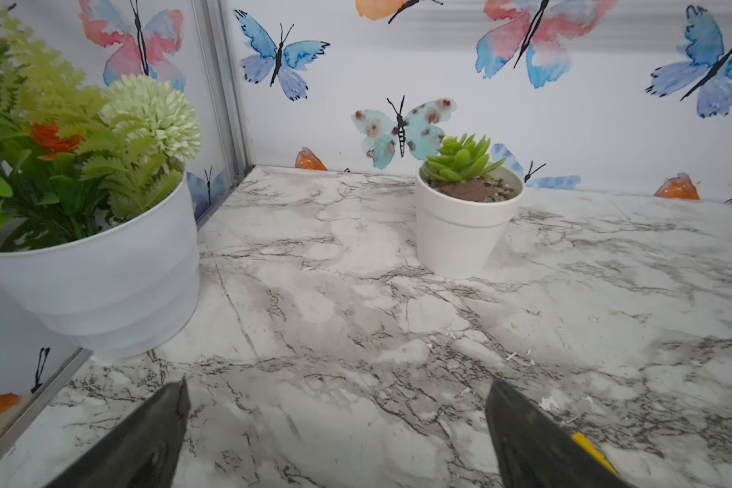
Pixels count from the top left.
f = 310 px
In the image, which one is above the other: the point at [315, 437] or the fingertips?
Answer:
the fingertips
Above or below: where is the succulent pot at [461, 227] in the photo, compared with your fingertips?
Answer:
above
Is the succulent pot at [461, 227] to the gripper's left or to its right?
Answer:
right
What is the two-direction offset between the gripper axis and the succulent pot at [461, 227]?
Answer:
11 centimetres to the right, 3 centimetres down
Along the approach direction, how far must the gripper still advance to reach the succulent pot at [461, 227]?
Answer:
16 centimetres
